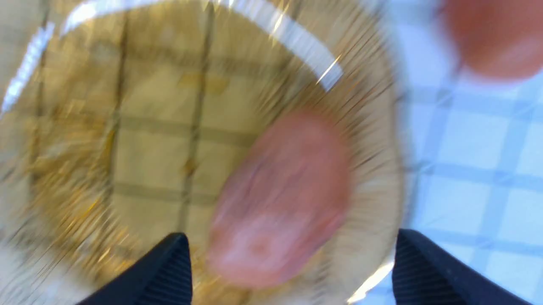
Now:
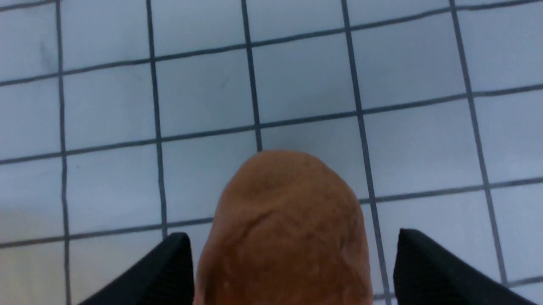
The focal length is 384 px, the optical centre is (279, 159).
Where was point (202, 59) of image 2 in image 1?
out of view
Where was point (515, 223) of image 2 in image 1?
out of view
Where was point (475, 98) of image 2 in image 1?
out of view
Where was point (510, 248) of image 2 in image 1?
out of view
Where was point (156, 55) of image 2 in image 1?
out of view
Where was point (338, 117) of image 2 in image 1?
out of view
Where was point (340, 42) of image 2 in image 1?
out of view
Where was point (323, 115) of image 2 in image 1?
out of view
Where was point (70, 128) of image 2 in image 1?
out of view
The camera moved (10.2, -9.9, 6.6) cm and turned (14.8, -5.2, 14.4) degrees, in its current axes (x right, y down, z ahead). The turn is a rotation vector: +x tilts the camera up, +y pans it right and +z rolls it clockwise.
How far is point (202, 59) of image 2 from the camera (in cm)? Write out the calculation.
Match in image 1: out of view, so can't triangulate
Depth by eye: about 18.3 cm
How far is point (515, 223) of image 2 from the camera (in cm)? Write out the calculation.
Match in image 1: out of view, so can't triangulate
Depth by eye: about 16.1 cm
